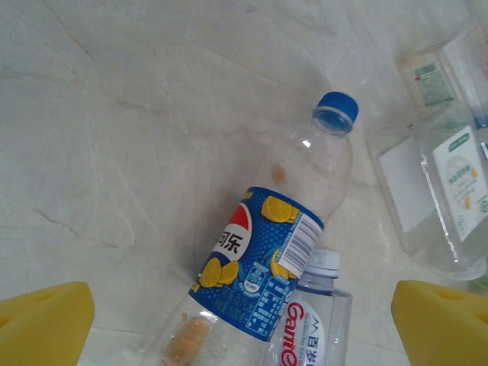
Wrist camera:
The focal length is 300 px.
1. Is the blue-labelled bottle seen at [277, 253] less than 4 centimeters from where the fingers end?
No.
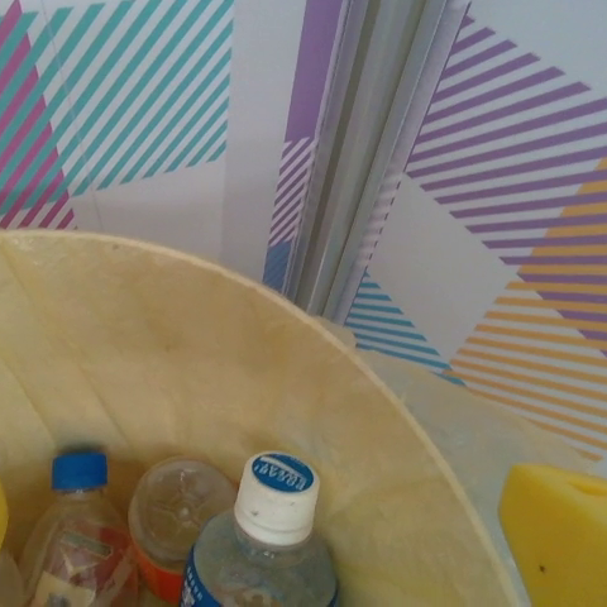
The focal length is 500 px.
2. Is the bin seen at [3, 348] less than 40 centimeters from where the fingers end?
Yes.
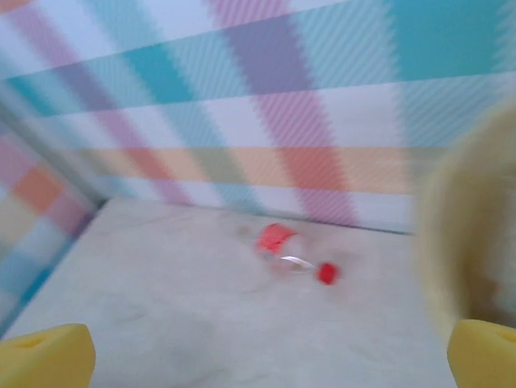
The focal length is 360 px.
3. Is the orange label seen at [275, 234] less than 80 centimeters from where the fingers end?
Yes.
